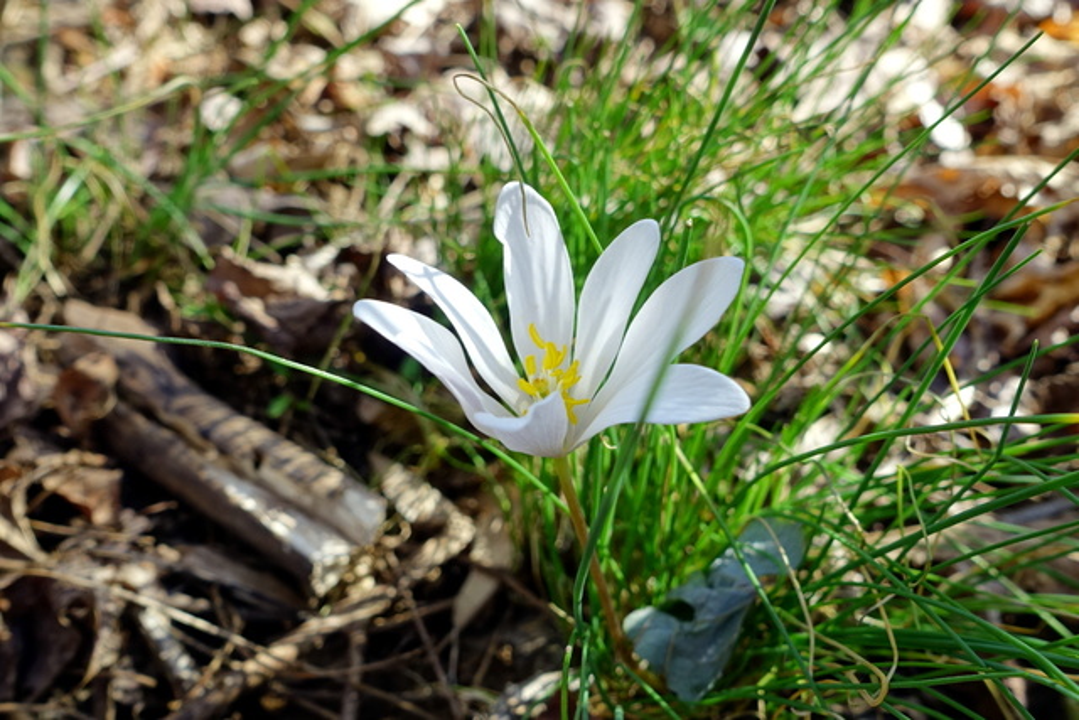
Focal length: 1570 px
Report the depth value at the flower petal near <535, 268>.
7.0in

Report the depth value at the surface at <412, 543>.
9.9in

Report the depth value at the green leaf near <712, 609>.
7.9in

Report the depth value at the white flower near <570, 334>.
7.0in

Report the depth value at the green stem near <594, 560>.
7.0in

